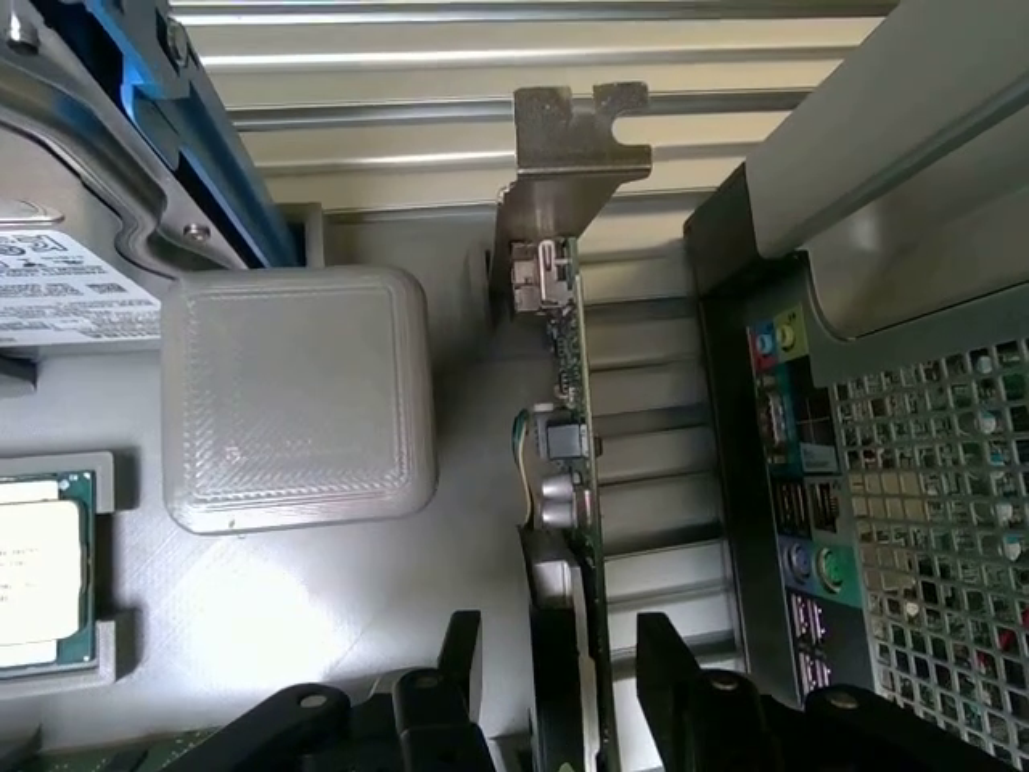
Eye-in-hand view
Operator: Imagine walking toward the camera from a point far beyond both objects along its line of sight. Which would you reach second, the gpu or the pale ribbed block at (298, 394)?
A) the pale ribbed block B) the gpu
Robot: A
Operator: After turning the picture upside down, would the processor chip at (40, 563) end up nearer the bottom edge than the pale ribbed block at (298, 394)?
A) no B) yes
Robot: A
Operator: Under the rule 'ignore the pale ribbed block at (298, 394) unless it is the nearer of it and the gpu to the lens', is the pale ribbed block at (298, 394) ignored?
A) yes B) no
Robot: B
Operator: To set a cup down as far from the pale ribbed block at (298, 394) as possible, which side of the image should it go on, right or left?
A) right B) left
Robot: A
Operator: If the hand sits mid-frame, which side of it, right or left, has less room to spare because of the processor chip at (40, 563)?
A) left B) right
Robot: A
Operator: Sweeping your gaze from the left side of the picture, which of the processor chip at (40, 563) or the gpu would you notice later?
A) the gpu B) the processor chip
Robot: A
